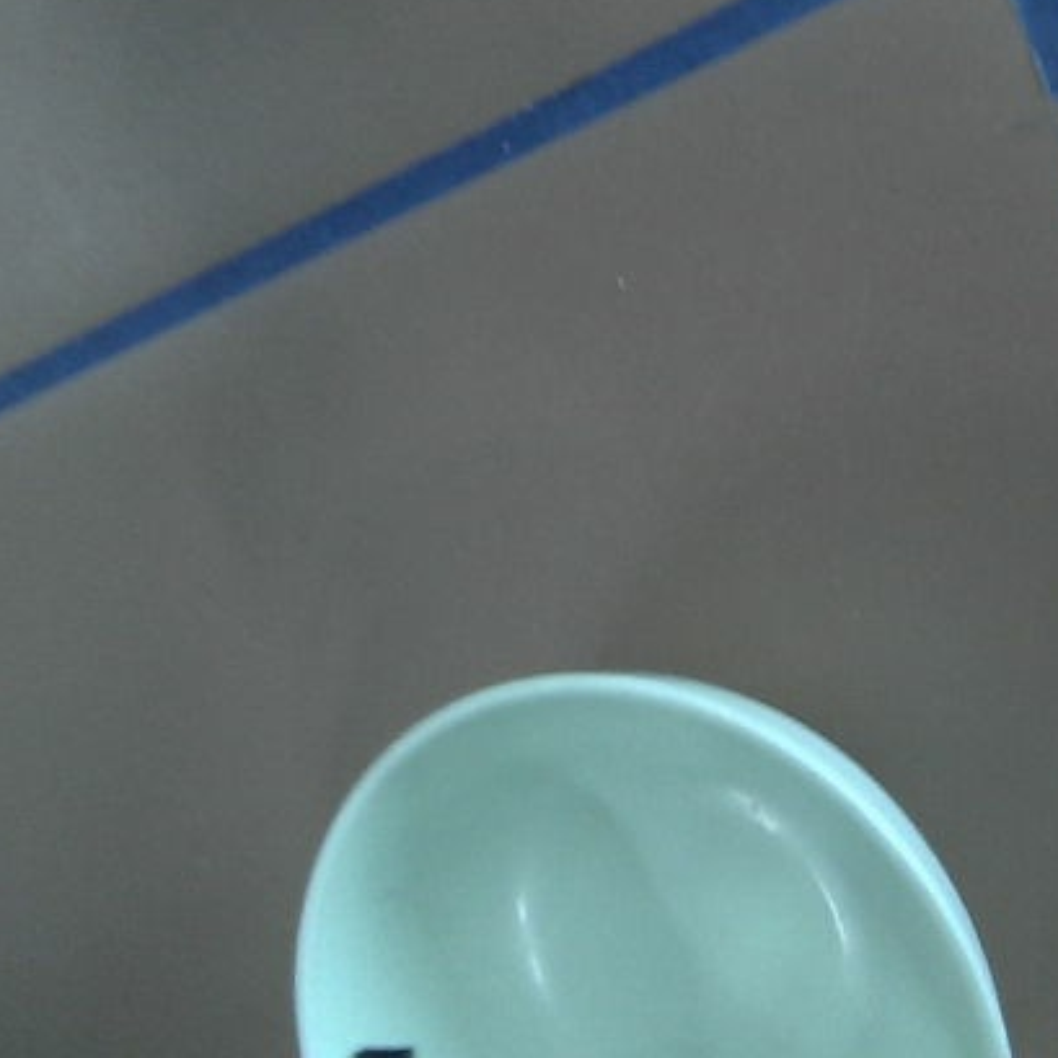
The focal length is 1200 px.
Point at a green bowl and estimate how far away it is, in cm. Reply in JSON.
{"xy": [588, 865], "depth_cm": 25.8}
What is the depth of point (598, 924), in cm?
26.0
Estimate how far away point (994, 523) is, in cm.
23.3
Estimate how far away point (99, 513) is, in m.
0.32
